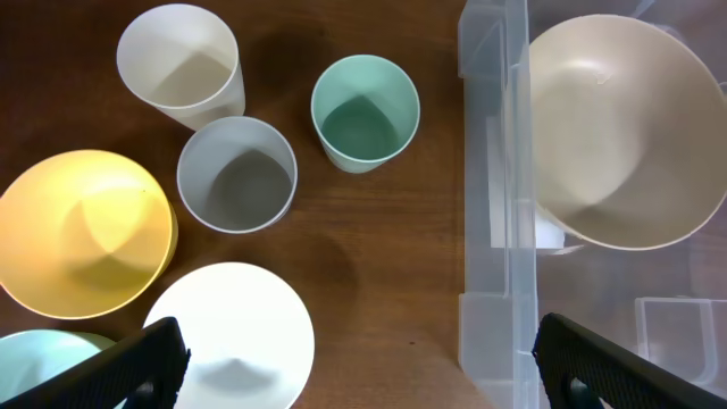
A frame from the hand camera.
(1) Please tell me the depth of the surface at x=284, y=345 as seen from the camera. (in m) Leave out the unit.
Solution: 0.300
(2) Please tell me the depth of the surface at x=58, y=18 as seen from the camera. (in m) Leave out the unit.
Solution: 0.326
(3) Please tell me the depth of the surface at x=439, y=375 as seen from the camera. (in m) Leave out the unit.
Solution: 0.316
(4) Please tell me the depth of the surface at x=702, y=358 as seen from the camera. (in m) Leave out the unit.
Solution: 0.344
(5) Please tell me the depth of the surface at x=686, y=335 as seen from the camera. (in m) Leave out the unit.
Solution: 0.345
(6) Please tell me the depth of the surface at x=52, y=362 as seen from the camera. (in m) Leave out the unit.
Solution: 0.281
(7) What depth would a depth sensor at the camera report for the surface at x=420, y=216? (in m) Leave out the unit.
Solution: 0.335
